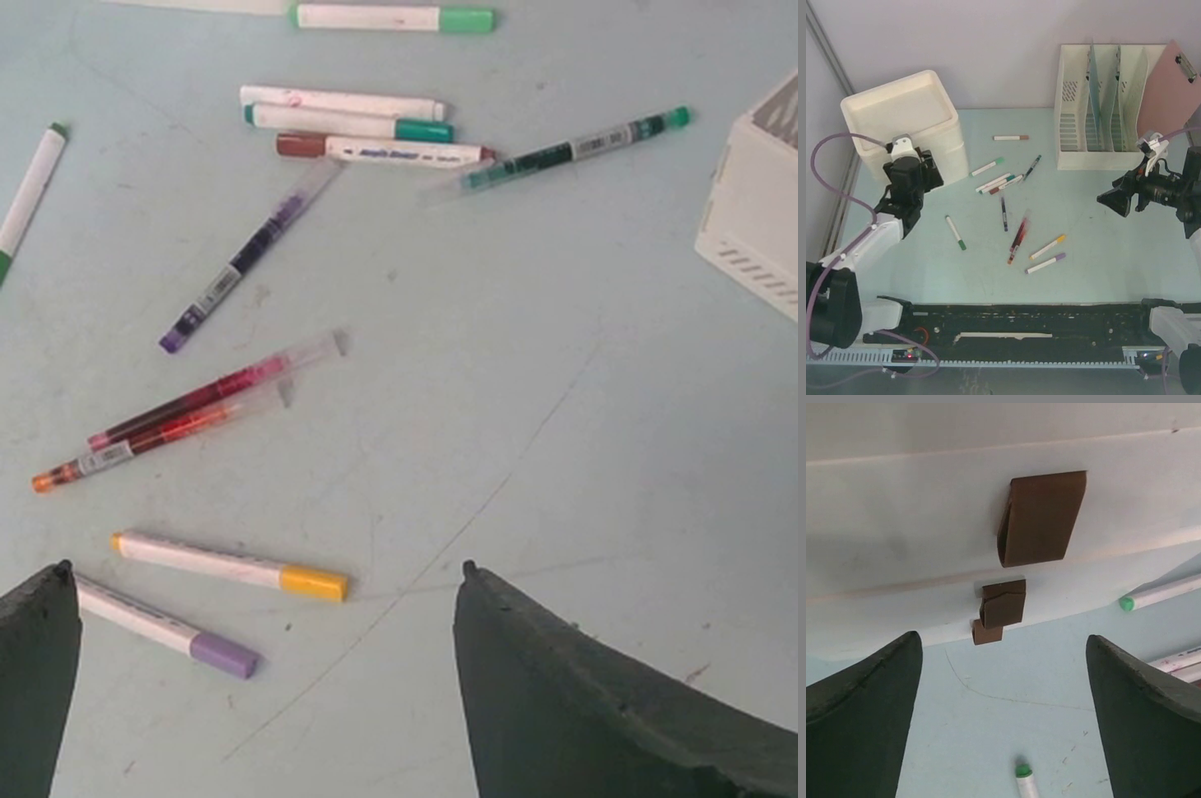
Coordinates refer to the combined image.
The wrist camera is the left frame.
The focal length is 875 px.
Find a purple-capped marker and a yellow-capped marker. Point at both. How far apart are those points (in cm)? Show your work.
Purple-capped marker: pixel (165, 622), depth ≈ 42.1 cm
Yellow-capped marker: pixel (228, 564), depth ≈ 42.3 cm
Offset in the image plane ≈ 4.2 cm
Depth offset = 42.3 − 42.1 = 0.2 cm
Total distance = √(offset in the image plane² + depth offset²) = √(4.2² + 0.2²) = 4.2 cm
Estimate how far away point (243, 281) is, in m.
0.481
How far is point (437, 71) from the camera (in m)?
0.491
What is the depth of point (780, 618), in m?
0.359
